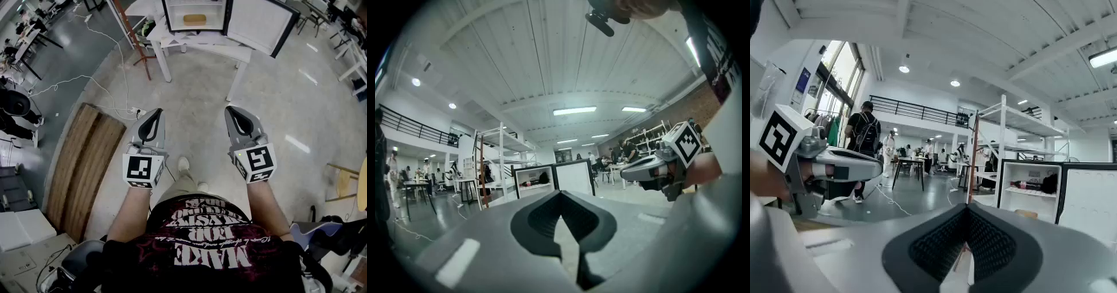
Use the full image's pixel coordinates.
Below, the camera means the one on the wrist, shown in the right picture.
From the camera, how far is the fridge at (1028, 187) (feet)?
2.5
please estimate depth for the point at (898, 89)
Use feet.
22.6
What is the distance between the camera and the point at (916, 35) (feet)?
5.2
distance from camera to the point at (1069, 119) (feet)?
8.6
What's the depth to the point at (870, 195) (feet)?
8.2
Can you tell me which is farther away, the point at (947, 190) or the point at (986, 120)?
point at (947, 190)
